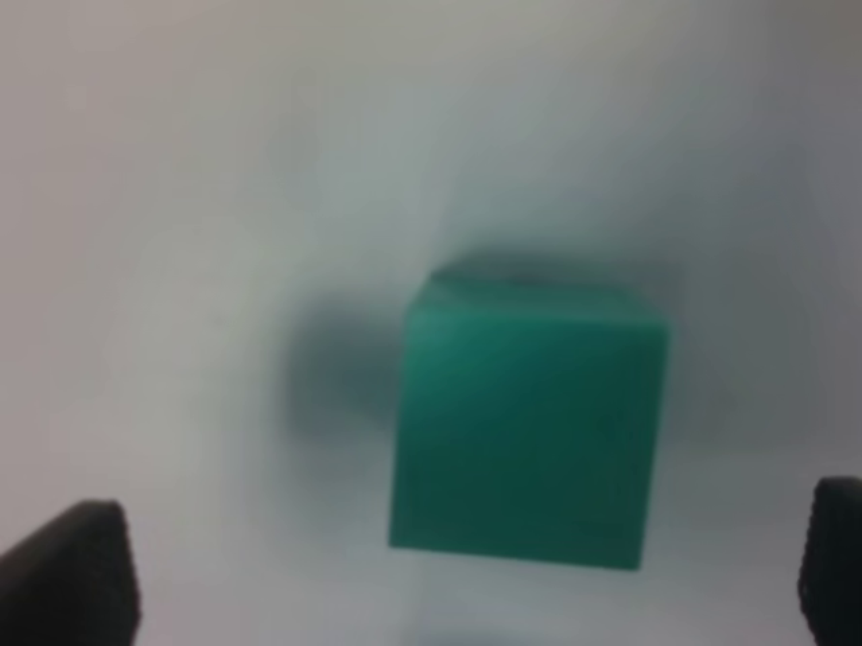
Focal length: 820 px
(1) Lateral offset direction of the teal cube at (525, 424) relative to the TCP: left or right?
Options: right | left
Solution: right
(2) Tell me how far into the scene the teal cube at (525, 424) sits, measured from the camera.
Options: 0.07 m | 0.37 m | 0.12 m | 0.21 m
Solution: 0.12 m
